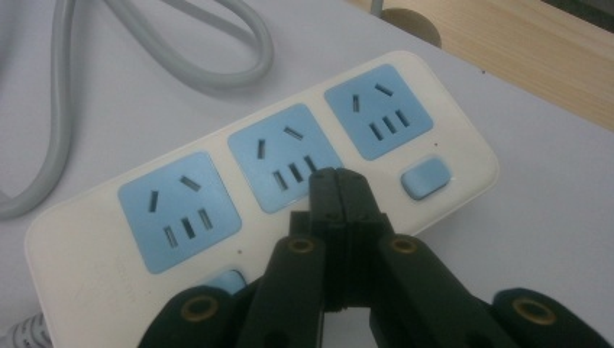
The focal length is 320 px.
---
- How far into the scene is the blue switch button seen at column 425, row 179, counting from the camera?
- 11.7 cm
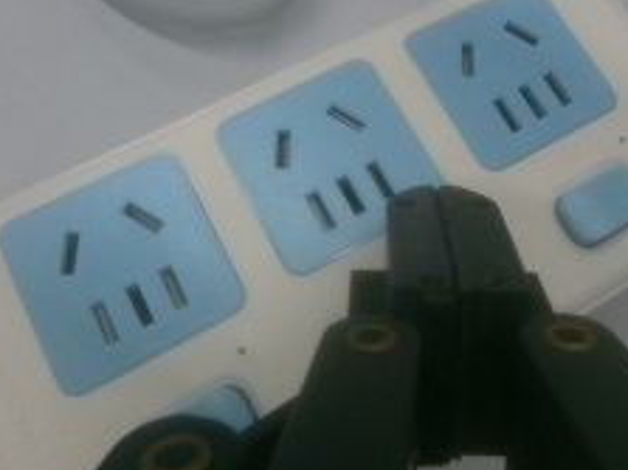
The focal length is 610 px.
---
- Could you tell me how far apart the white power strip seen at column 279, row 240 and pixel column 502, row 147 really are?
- 4.7 cm
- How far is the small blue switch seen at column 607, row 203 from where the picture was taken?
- 11.2 cm
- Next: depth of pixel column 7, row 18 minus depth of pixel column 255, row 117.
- 3.9 cm
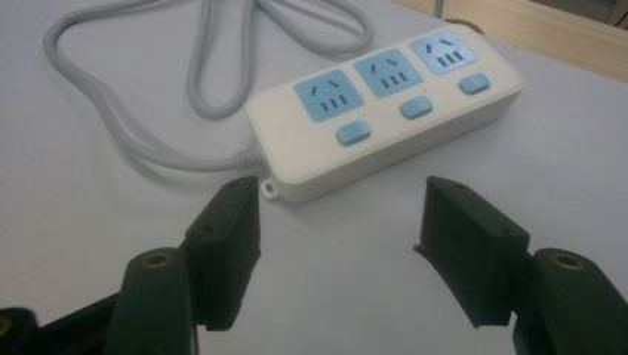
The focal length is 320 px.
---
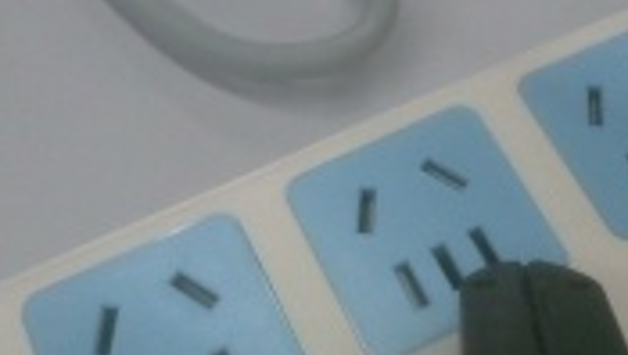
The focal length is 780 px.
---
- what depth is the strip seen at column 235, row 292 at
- 11.8 cm
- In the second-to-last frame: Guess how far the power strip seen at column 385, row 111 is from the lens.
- 19.0 cm
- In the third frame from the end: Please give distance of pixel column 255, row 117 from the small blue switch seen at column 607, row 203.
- 7.0 cm
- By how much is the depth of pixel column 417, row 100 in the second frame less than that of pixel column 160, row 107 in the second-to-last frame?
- 12.0 cm
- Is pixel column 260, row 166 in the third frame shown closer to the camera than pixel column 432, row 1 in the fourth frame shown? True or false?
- False
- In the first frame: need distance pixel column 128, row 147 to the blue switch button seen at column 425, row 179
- 13.1 cm
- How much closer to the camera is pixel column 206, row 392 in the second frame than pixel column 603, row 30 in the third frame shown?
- 18.2 cm
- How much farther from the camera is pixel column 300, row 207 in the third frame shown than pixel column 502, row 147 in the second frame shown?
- 7.9 cm
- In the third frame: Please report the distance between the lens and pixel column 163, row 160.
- 19.3 cm
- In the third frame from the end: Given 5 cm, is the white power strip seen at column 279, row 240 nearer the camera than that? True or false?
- False
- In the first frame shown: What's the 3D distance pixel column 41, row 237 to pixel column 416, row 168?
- 13.2 cm
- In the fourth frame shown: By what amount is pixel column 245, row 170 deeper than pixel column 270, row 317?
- 4.7 cm
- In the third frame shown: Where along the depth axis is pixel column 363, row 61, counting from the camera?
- 21.0 cm
